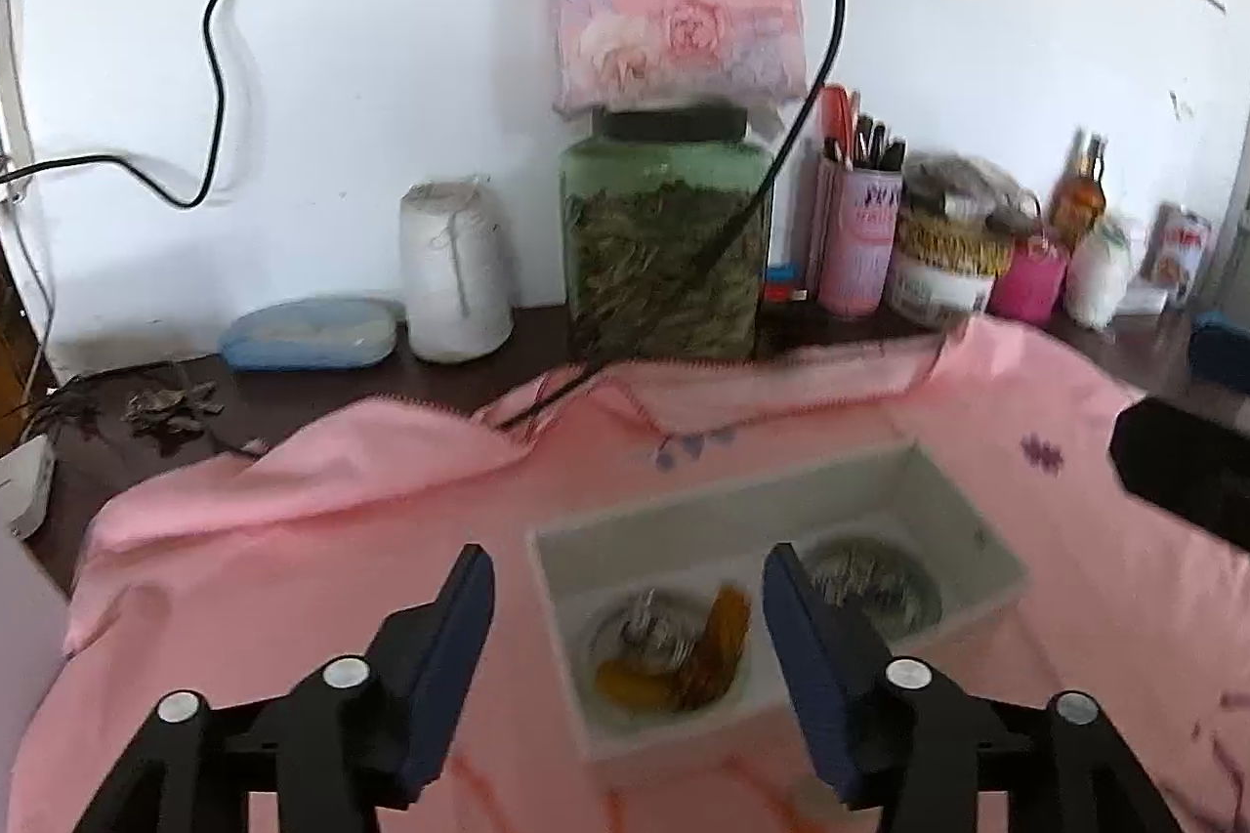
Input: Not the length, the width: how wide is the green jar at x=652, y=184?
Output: Around 11.3 centimeters.
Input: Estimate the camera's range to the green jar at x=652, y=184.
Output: Around 29.5 centimeters.
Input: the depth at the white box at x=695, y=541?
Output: Around 25.2 centimeters.
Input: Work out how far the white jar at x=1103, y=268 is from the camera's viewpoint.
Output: Around 42.0 centimeters.
